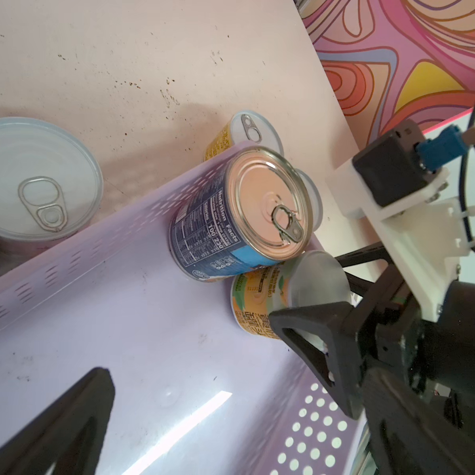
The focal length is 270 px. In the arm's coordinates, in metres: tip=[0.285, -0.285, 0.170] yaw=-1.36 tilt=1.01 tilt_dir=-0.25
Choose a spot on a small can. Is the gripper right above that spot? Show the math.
Small can: at (261, 302)
Where the gripper would land: (126, 366)
Error right in the picture ~ 0.090 m
Error up in the picture ~ 0.047 m
Picture right, in the arm's axes = (cos(yaw), sin(yaw)) = (cos(-1.36), sin(-1.36)) = (0.209, -0.978)
Picture up, in the arm's axes = (-sin(yaw), cos(yaw)) = (0.978, 0.209)
Move = error right * picture right + error up * picture up = 0.090 * (0.209, -0.978) + 0.047 * (0.978, 0.209) = (0.065, -0.078) m
Target = tip + move = (0.285, -0.285) + (0.065, -0.078) = (0.350, -0.363) m
Distance to move = sqrt(0.065**2 + (-0.078)**2) = 0.102 m
Lined up (within 0.02 m)? 0.102 >= 0.02, so no
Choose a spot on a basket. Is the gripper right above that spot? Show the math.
Basket: at (102, 329)
Where the gripper would land: (126, 366)
Error right in the picture ~ -0.022 m
Error up in the picture ~ 0.026 m
Picture right, in the arm's axes = (cos(yaw), sin(yaw)) = (cos(-1.36), sin(-1.36)) = (0.209, -0.978)
Picture up, in the arm's axes = (-sin(yaw), cos(yaw)) = (0.978, 0.209)
Move = error right * picture right + error up * picture up = -0.022 * (0.209, -0.978) + 0.026 * (0.978, 0.209) = (0.021, 0.027) m
Target = tip + move = (0.285, -0.285) + (0.021, 0.027) = (0.306, -0.258) m
Distance to move = sqrt(0.021**2 + 0.027**2) = 0.034 m
Lined up (within 0.02 m)? 0.034 >= 0.02, so no
